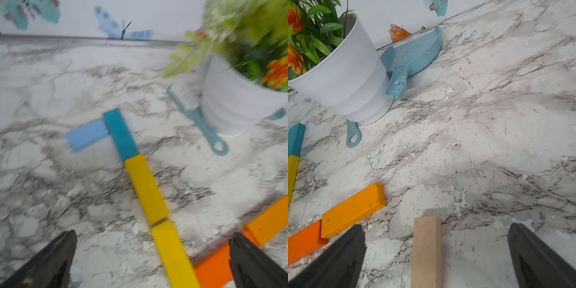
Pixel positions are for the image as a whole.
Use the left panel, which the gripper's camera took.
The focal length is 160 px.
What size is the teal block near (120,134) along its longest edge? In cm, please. about 8.6 cm
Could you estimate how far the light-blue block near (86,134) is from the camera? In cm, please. about 25.0 cm
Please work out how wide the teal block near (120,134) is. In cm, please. about 2.9 cm
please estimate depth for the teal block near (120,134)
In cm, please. about 25.6 cm
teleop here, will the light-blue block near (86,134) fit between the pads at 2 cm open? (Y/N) N
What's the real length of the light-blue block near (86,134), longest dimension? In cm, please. about 5.9 cm
